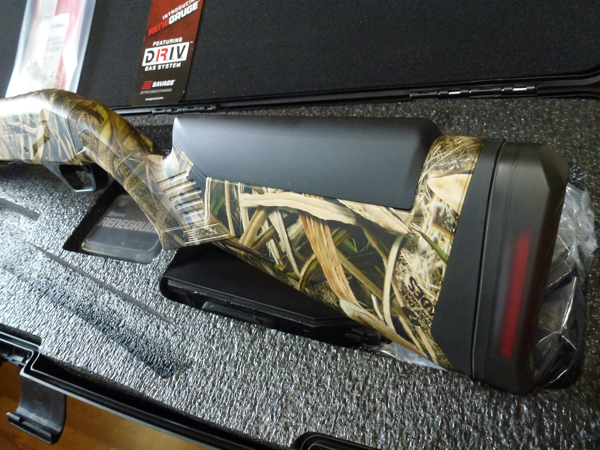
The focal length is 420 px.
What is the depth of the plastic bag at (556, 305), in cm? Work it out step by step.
Edge pixels: (395, 358), (586, 192)
Actual size ≈ 15.3 cm
Apparent size = √((586 - 395)² + (358 - 192)²) = 253 px
Depth = focal length · actual size / apparent size = 420 · 15.3 / 253 = 25.4 cm
